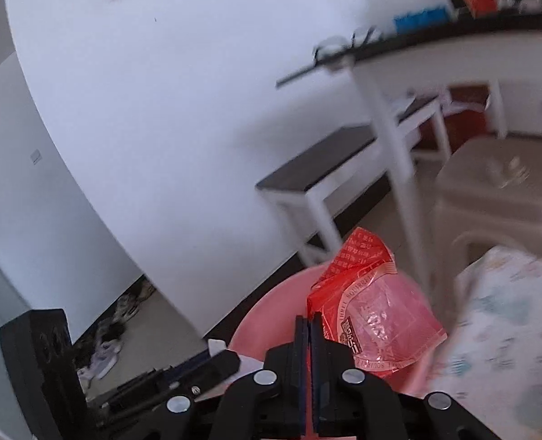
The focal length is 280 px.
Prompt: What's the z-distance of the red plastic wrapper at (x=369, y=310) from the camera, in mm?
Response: 131

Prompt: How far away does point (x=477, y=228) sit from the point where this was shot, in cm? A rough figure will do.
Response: 39

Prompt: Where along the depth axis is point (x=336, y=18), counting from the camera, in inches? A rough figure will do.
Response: 44

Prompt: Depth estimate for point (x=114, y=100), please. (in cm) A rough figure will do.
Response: 75

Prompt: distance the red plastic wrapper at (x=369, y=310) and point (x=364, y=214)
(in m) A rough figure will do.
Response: 1.30

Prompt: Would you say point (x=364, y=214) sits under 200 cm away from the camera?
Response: Yes.

